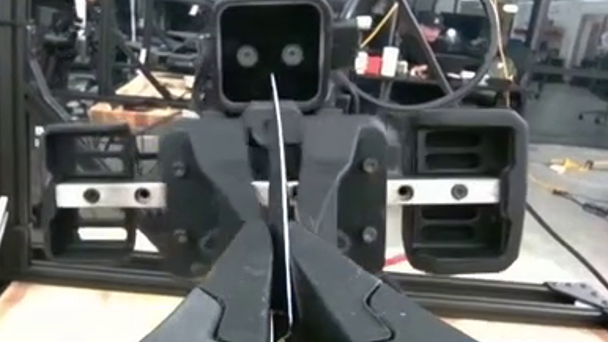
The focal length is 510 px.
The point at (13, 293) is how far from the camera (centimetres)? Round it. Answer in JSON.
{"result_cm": 54}
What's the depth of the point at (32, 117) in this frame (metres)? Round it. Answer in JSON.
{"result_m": 0.52}
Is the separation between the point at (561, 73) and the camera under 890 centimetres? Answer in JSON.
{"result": true}
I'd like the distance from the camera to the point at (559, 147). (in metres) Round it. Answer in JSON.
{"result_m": 5.08}
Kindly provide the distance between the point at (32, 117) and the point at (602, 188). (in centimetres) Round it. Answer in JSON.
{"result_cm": 457}
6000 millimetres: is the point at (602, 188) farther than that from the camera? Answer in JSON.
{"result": false}
